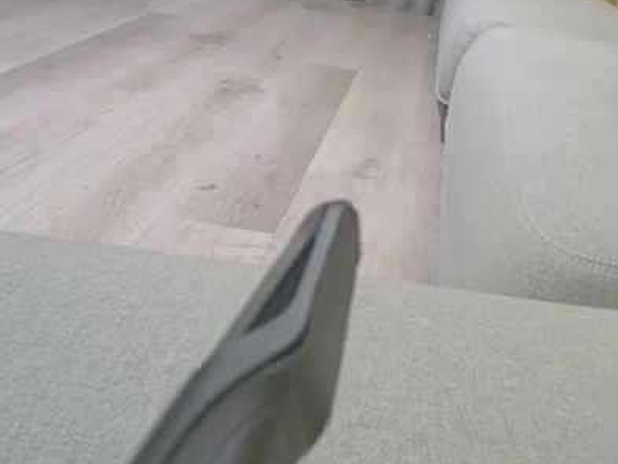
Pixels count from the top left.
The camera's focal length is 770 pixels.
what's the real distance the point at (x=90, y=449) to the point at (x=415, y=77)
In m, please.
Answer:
2.20 m
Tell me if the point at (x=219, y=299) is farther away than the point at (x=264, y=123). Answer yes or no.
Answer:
no
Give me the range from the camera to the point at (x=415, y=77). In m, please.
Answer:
2.39 m
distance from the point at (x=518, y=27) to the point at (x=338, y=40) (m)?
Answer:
1.33 m
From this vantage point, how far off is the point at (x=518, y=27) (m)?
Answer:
1.49 m
